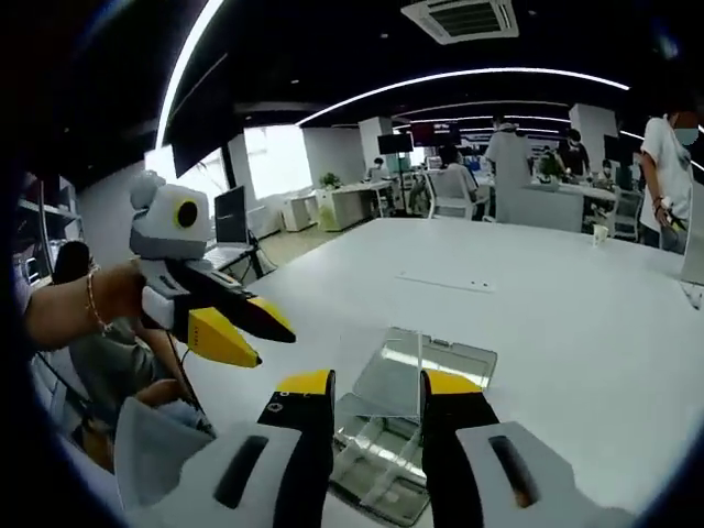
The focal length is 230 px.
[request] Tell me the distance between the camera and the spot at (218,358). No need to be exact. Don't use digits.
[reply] four inches
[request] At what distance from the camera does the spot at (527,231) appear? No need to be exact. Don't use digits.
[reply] thirty-three inches
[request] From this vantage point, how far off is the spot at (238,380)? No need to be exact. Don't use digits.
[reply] fourteen inches
